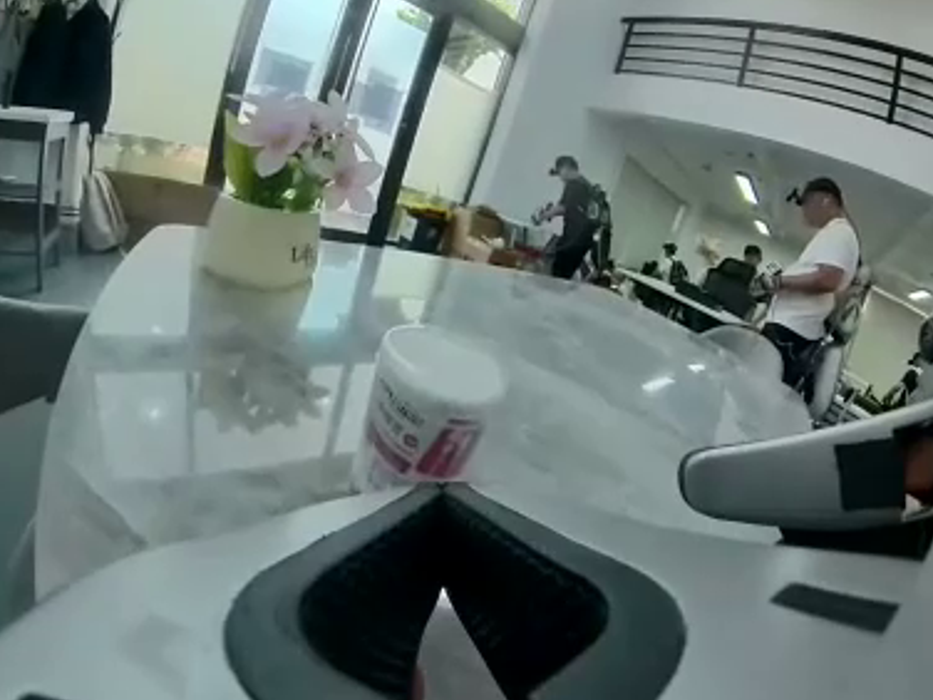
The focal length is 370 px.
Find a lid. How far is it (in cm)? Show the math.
Position in the image: (445, 366)
Edges: (384, 350), (505, 379)
Span in the image = √((505 - 384)² + (379 - 350)²) = 124 px
Actual span ≈ 5.2 cm
Distance = focal length × actual span / span in the image = 370 × 5.2 / 124 = 15.5 cm
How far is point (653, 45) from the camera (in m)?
3.425
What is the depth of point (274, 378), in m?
0.223
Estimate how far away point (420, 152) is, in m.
3.446
